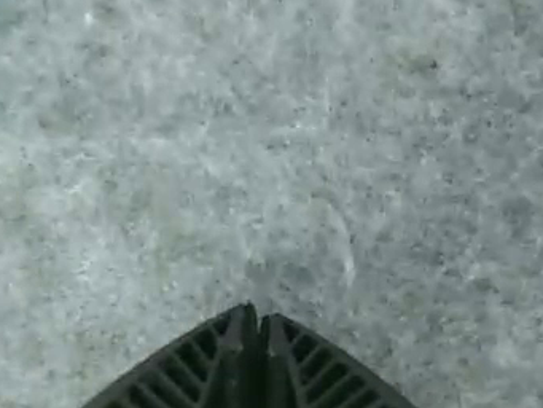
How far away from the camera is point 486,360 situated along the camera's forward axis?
0.136 meters

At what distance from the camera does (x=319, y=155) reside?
140mm

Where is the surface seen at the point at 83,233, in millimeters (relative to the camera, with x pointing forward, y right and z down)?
(137, -35, 6)

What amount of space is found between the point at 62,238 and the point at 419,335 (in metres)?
0.070

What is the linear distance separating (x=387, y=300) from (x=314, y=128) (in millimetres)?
36

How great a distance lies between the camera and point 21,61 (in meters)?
0.141

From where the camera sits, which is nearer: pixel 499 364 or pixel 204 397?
pixel 204 397

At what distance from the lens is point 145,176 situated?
139 mm

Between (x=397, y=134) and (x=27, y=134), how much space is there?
0.232ft

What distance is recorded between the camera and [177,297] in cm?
13.6

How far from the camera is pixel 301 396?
0.105 metres

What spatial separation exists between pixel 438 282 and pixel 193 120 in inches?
2.25

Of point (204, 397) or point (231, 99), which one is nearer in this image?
point (204, 397)

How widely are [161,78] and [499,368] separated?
0.282 ft

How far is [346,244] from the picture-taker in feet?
0.453

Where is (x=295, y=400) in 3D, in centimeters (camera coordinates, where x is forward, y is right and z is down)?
(10.5, 0.4, 2.9)

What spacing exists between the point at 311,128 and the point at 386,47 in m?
0.022

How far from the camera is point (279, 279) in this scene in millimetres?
137

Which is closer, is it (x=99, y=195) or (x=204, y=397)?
(x=204, y=397)

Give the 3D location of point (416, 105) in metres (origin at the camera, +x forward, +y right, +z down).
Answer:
(0.142, 0.029, -0.019)

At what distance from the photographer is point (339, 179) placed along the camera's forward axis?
0.458 feet
